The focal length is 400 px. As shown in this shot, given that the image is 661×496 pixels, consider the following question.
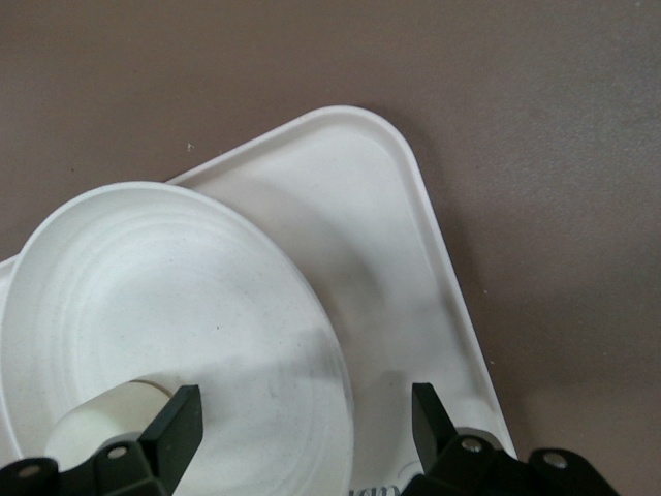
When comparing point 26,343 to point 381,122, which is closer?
point 381,122

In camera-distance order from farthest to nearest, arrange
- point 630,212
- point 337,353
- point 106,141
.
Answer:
point 106,141 → point 337,353 → point 630,212

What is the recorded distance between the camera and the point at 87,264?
21.7cm

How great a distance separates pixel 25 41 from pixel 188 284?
172 mm

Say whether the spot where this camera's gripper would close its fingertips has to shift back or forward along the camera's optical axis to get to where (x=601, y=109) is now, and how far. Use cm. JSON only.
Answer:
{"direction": "back", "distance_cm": 1.8}

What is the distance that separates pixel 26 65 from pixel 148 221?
0.12 metres

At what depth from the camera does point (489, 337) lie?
0.17 metres

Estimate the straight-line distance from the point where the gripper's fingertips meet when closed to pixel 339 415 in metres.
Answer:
0.03

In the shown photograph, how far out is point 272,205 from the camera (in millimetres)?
186

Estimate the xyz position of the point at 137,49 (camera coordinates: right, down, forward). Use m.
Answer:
(-0.101, -0.104, 0.205)

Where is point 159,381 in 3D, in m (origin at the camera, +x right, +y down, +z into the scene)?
(-0.093, 0.071, 0.214)

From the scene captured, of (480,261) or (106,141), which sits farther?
(106,141)

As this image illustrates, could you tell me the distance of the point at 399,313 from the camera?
0.569 ft

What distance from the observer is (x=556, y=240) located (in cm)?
15.5

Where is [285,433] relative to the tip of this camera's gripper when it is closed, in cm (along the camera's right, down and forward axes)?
(-1.2, 3.1, 3.2)

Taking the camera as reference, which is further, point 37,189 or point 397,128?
point 37,189

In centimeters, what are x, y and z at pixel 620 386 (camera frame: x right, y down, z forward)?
(11.1, 5.3, 15.2)

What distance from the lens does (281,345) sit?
0.19 meters

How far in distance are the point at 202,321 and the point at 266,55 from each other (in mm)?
133

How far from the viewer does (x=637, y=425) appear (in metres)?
0.15

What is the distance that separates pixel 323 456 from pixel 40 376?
0.17 meters

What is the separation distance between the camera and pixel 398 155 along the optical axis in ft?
0.53

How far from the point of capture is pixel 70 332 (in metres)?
0.23

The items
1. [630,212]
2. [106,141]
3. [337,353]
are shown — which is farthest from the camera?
[106,141]

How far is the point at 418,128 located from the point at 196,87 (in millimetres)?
112

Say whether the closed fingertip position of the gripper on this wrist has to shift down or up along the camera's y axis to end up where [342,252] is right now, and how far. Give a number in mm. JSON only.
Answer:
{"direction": "up", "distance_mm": 58}

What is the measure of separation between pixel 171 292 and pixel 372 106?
136 millimetres
